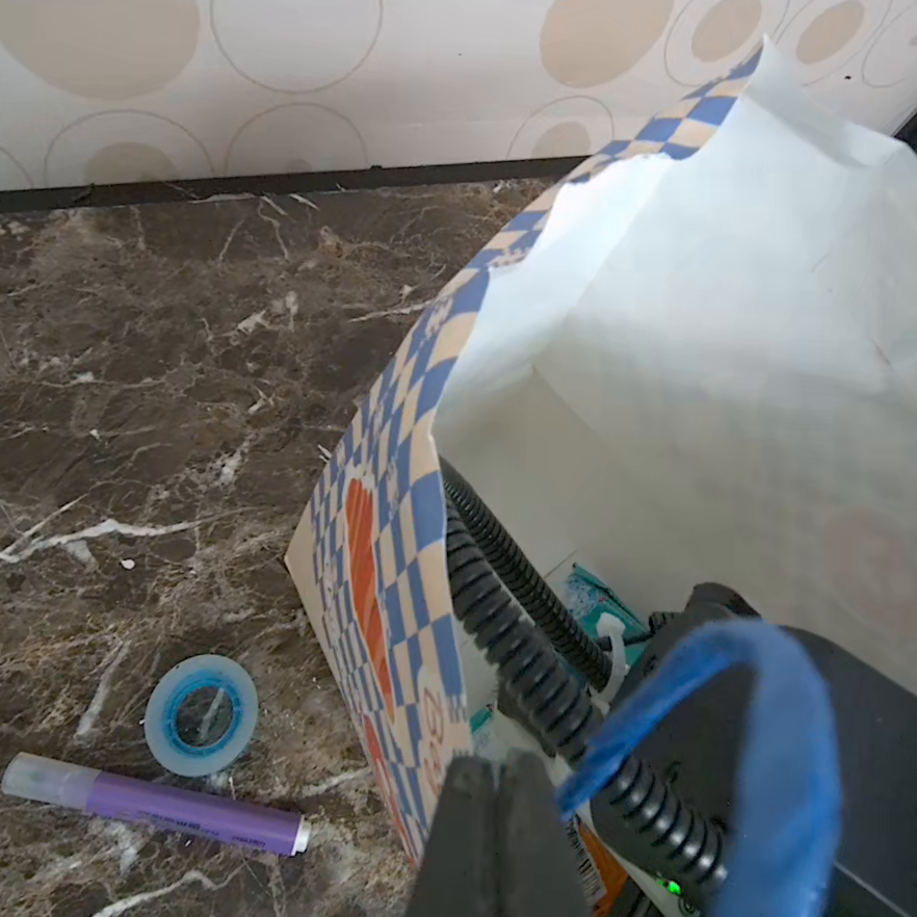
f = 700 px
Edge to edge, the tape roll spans 50 mm.
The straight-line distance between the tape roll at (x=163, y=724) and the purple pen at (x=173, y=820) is 38 mm.
